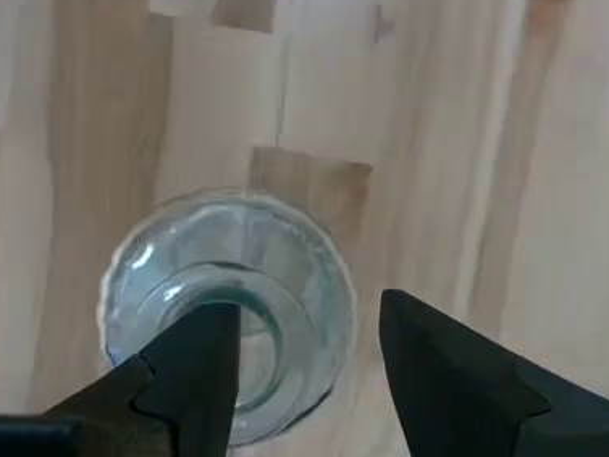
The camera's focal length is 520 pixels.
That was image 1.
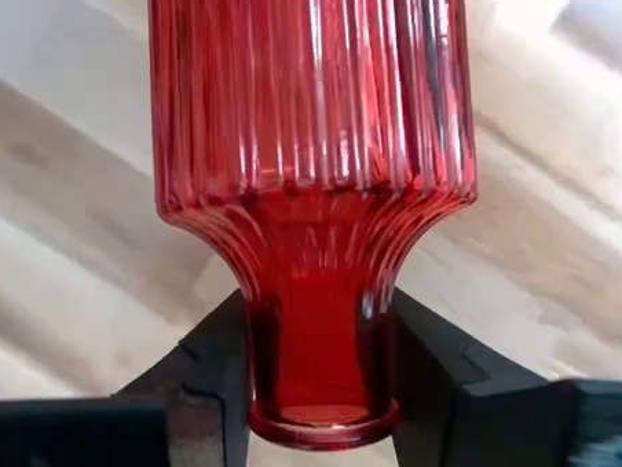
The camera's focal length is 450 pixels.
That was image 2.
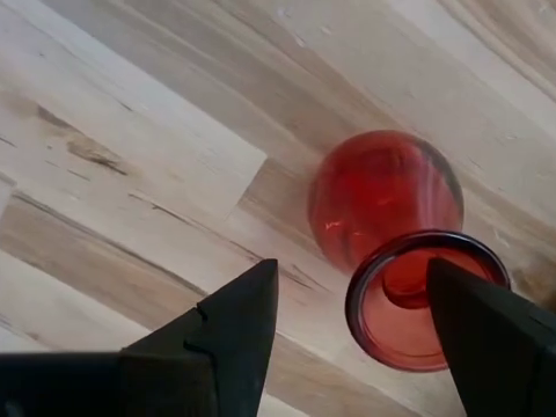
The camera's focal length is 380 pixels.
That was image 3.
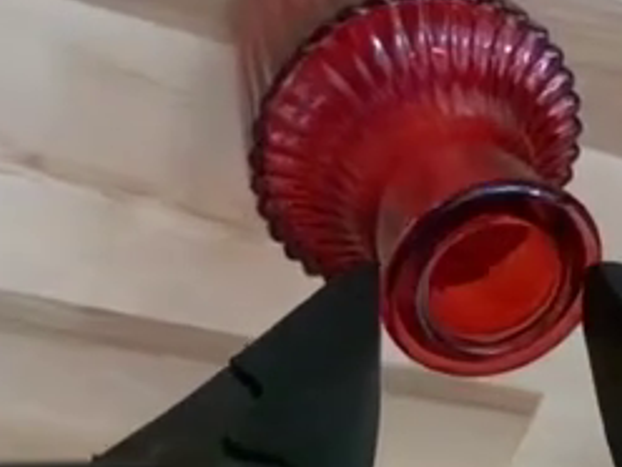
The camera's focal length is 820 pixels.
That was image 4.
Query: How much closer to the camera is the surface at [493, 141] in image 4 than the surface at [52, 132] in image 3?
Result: 76mm
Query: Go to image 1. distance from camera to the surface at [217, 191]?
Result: 186mm
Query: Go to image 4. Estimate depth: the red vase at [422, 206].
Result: 111mm
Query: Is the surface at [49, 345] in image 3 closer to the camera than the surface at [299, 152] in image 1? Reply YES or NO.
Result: NO
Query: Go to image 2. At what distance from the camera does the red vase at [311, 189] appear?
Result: 73mm
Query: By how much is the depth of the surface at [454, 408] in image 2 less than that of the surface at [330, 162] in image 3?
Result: 118mm
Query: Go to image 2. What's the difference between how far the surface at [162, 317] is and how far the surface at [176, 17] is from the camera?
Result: 89mm
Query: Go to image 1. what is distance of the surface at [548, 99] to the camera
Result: 193mm
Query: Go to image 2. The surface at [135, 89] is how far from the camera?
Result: 167mm
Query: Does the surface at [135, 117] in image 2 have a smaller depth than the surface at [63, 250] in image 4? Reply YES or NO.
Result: YES
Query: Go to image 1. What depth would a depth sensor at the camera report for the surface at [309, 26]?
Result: 182mm
